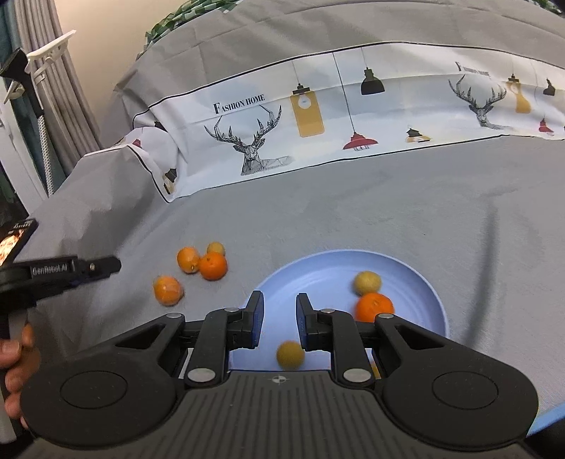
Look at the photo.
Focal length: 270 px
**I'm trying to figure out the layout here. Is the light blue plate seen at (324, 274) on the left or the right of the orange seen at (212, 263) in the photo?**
right

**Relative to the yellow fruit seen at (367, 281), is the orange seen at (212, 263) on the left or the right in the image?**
left

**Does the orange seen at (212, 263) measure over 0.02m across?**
yes

